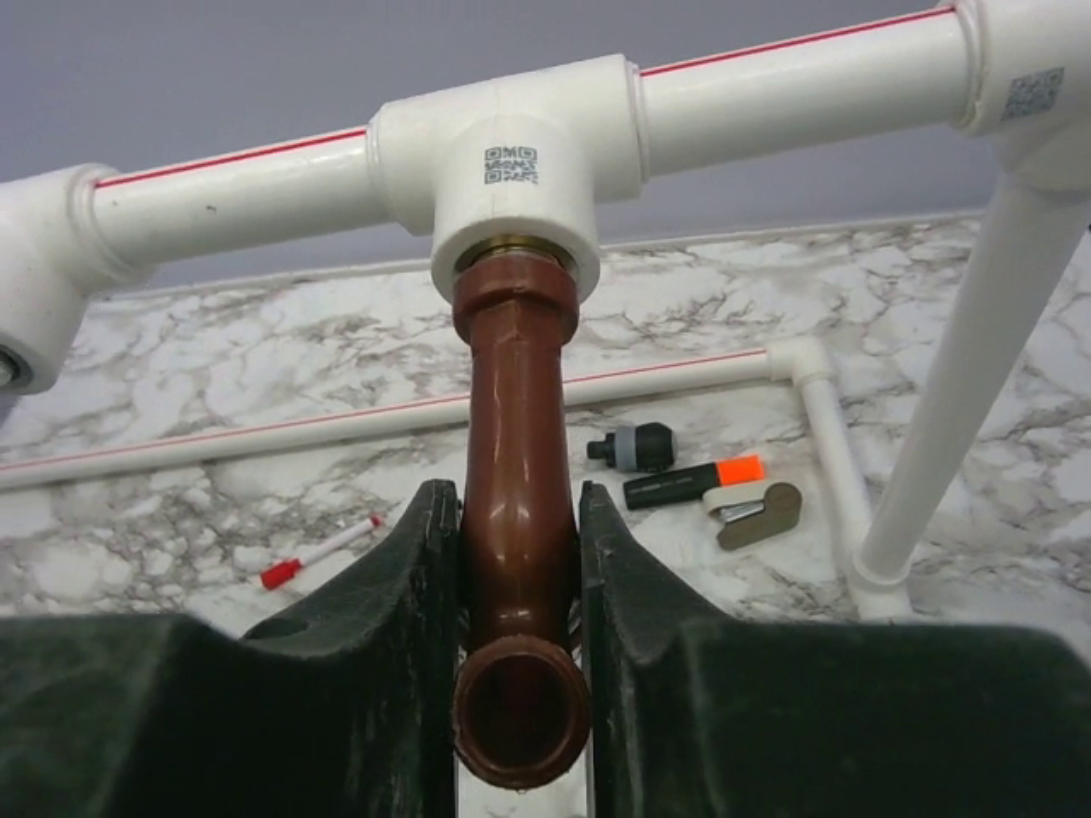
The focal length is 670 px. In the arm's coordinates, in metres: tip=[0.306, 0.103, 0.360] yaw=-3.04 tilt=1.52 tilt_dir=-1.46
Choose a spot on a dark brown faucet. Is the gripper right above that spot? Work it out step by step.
Dark brown faucet: at (520, 691)
Where the gripper would land: (524, 501)
Offset right in the image ≈ 0.005 m
Offset up in the image ≈ -0.046 m
Image right, in the arm's axes = (cos(yaw), sin(yaw)) = (cos(-3.04), sin(-3.04)) = (-0.995, -0.101)
Image up, in the arm's axes = (-sin(yaw), cos(yaw)) = (0.101, -0.995)
Move = offset right × image right + offset up × image up = 0.005 × (-0.995, -0.101) + (-0.046) × (0.101, -0.995) = (-0.010, 0.045) m
New position = tip + move = (0.306, 0.103) + (-0.010, 0.045) = (0.296, 0.148) m
Distance to move = √((-0.010)² + 0.045²) = 0.046 m
Lined up (within 0.02 m)? 0.046 ≥ 0.02, so no
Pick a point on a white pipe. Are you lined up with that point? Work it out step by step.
White pipe: at (888, 75)
Where the gripper would land: (524, 501)
Offset right in the image ≈ 0.092 m
Offset up in the image ≈ 0.070 m
Image right, in the arm's axes = (cos(yaw), sin(yaw)) = (cos(-3.04), sin(-3.04)) = (-0.995, -0.101)
Image up, in the arm's axes = (-sin(yaw), cos(yaw)) = (0.101, -0.995)
Move = offset right × image right + offset up × image up = 0.092 × (-0.995, -0.101) + 0.070 × (0.101, -0.995) = (-0.084, -0.079) m
New position = tip + move = (0.306, 0.103) + (-0.084, -0.079) = (0.222, 0.024) m
Distance to move = √((-0.084)² + (-0.079)²) = 0.115 m
Lined up (within 0.02 m)? 0.115 ≥ 0.02, so no
